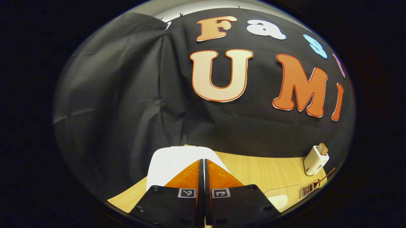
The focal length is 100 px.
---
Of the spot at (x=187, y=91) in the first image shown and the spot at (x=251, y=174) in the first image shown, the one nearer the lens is the spot at (x=251, y=174) in the first image shown.
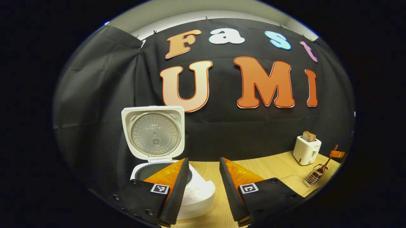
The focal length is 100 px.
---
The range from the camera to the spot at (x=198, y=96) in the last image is 502 millimeters.
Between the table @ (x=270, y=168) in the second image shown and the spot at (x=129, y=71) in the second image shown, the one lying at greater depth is the spot at (x=129, y=71) in the second image shown.
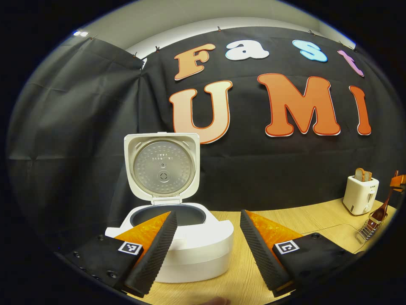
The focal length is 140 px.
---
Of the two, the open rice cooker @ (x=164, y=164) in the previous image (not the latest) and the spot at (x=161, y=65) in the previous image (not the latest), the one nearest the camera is the open rice cooker @ (x=164, y=164) in the previous image (not the latest).
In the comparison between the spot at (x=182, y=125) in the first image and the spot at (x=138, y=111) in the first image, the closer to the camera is the spot at (x=138, y=111) in the first image.
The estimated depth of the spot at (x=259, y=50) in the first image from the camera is 321 millimeters.
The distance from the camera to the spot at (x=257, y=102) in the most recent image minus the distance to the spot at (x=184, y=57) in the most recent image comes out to -205 millimeters.
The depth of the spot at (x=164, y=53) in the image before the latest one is 583 millimeters.
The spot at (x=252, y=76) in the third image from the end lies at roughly 378 millimeters from the camera.
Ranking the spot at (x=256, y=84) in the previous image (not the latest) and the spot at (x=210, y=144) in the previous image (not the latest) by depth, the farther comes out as the spot at (x=210, y=144) in the previous image (not the latest).
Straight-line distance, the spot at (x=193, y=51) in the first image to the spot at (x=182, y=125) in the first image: 598 millimeters.
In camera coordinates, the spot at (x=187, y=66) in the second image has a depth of 516 millimeters.
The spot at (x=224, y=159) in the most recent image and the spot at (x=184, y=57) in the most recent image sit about 783 millimeters from each other.
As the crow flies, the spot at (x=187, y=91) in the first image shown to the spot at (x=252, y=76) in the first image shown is 394 millimeters.
